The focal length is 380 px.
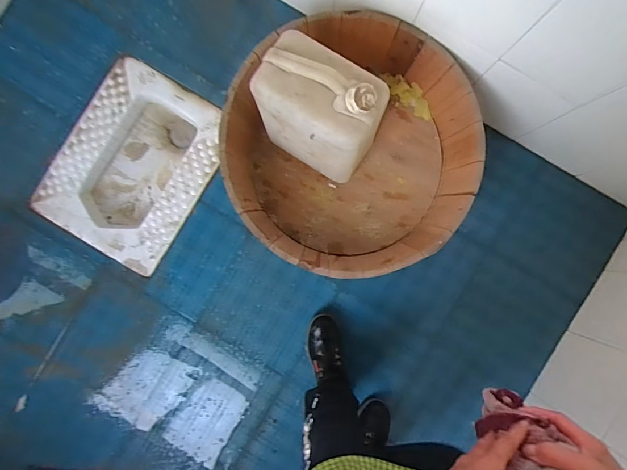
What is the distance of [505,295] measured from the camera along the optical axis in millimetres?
1039

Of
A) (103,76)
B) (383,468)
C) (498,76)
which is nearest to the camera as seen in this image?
(383,468)

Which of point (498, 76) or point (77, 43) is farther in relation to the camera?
point (77, 43)

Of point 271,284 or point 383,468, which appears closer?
point 383,468

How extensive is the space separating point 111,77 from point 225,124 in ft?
1.58

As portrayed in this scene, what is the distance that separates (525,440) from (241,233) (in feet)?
2.65

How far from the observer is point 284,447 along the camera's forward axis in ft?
3.40

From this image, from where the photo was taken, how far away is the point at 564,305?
3.408ft

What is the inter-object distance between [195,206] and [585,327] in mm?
1079

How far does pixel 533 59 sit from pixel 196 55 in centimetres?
84.1

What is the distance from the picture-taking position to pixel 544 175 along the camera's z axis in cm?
103.6

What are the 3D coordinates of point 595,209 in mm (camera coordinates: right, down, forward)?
(757, -68, 1028)

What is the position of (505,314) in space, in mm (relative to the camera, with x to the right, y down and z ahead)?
(520, 214, 1037)

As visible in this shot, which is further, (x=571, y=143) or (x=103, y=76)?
(x=103, y=76)

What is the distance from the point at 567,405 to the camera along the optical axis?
2.939ft

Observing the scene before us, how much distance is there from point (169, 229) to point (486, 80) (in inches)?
35.18

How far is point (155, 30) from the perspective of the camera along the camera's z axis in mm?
1082

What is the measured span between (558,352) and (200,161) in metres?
1.10

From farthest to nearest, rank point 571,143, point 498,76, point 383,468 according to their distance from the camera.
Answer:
point 571,143 > point 498,76 > point 383,468

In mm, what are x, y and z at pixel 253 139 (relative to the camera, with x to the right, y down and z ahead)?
(-154, -244, 982)

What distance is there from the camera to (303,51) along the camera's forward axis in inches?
28.51

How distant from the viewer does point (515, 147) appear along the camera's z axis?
1043 millimetres

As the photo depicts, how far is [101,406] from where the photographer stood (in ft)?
3.44
